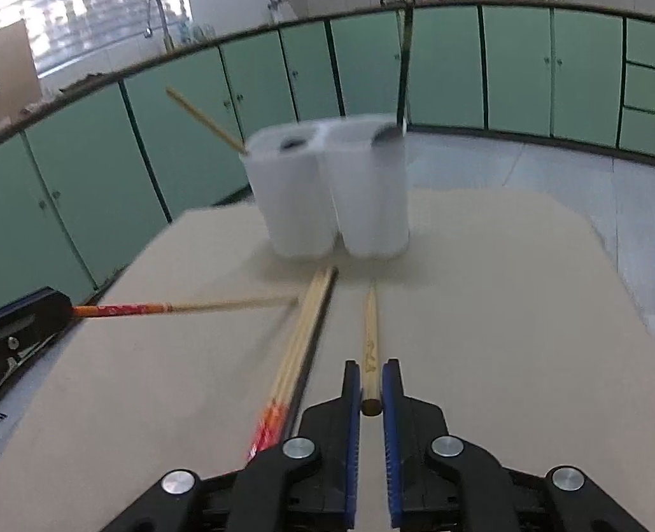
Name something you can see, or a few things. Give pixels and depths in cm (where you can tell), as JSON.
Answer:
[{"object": "red-ended chopstick", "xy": [128, 310]}, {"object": "plain chopstick", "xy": [370, 335]}, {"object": "twin white holder", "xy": [335, 195], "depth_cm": 34.4}, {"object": "worktop", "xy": [498, 296], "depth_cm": 29.5}]

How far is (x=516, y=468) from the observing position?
0.181 m

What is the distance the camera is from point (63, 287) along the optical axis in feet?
3.950

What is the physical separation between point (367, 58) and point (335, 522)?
2.339 m

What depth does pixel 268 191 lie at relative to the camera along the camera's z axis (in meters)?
0.343

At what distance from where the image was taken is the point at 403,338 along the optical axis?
0.930 ft

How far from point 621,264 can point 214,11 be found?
8.003 feet

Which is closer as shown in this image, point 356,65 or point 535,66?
point 535,66

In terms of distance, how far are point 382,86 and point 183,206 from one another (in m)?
1.323

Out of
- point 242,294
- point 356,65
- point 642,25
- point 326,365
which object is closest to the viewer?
point 326,365

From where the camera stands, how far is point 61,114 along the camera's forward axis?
1048mm

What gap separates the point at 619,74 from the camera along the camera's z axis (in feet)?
4.177

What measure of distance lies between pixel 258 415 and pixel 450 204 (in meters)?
0.308

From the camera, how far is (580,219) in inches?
13.95

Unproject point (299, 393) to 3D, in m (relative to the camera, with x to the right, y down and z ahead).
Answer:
(-0.021, 0.088, 0.261)

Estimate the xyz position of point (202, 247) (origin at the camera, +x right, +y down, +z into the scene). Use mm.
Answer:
(-152, -22, 460)

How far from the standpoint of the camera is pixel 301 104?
202.7 cm

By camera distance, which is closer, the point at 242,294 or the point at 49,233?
the point at 242,294
